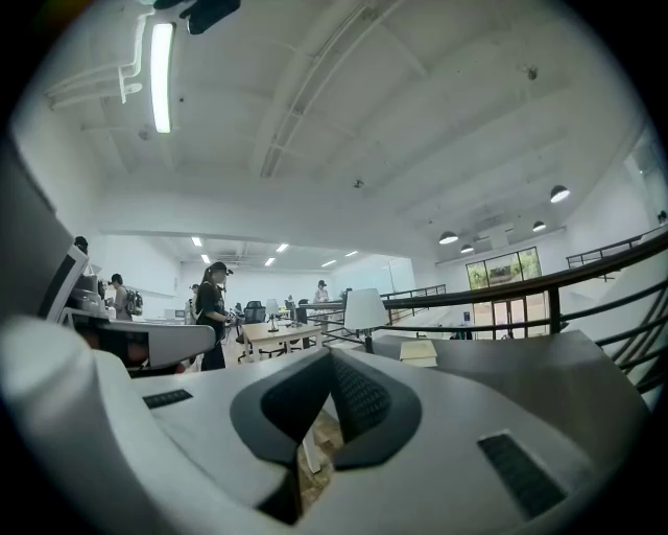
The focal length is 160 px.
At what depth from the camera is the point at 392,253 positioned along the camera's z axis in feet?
14.309

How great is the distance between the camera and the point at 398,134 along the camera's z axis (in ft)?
7.027

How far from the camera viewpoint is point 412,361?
0.552m

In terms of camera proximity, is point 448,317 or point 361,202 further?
point 448,317

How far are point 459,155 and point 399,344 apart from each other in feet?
13.029

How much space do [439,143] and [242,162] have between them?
370.9 centimetres

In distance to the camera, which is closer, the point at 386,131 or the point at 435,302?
the point at 435,302

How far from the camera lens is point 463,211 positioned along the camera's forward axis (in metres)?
4.105

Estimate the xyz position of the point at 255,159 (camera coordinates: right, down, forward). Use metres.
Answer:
(-1.326, -1.832, 2.206)

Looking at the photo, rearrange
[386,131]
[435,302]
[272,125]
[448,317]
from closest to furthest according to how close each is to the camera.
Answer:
[435,302] → [272,125] → [386,131] → [448,317]

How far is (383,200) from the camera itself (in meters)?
4.014

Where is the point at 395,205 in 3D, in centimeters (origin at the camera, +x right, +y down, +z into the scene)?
(177.7, -179.5, 421.6)

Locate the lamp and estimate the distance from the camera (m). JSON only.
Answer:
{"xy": [363, 311], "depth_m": 0.660}

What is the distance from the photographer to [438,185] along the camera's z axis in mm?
3372

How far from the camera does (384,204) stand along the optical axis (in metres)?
4.190

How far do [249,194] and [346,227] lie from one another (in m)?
2.093

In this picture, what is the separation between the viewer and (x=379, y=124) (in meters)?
1.971

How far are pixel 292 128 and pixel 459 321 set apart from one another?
819.9 centimetres
